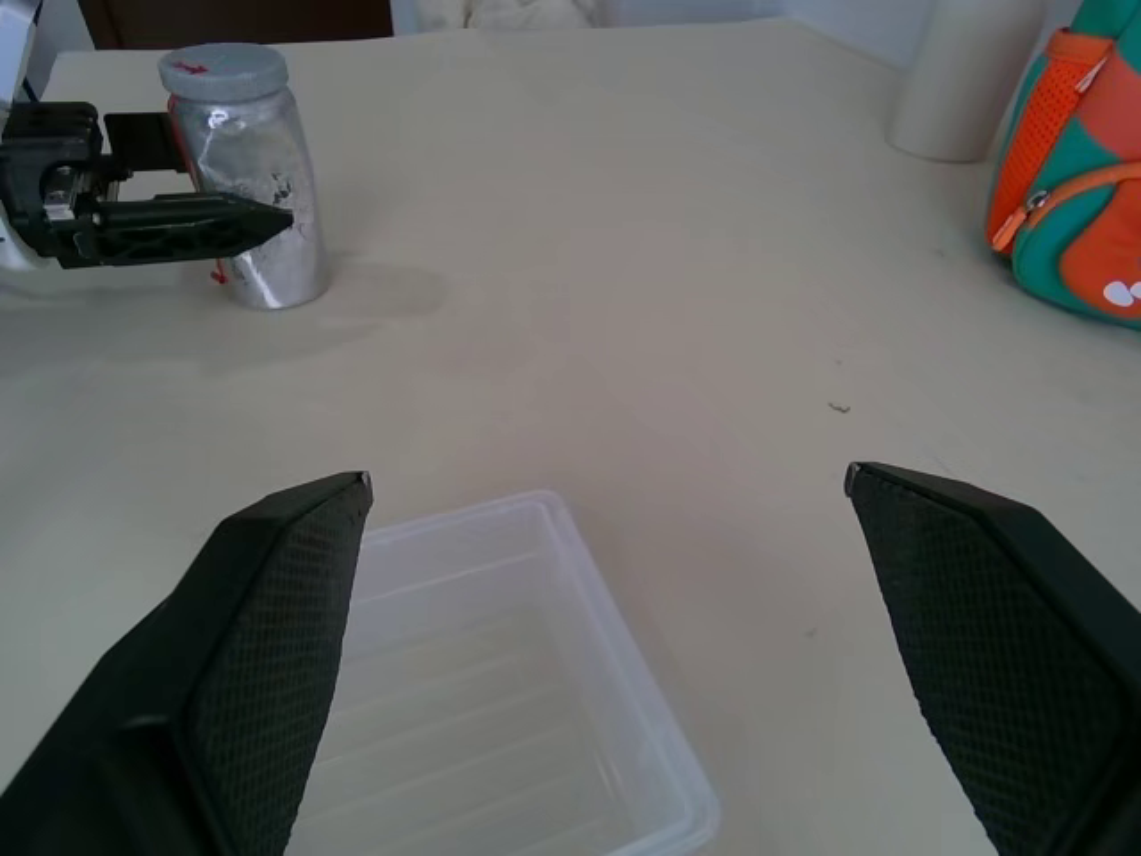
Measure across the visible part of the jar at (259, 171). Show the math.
True size ≈ 5.0 cm
Edge pixels: (198, 187), (309, 159)
Size in pixels = √((309 - 198)² + (187 - 159)²) = 114 px
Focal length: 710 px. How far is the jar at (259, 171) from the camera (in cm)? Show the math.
Depth = focal length × true size / size in pixels = 710 × 5.0 / 114 = 31.1 cm
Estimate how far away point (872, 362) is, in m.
0.349
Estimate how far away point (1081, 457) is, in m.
0.306
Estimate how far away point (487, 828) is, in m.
0.187
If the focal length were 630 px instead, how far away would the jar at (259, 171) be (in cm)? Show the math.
Depth = focal length × true size / size in pixels = 630 × 5.0 / 114 = 27.6 cm
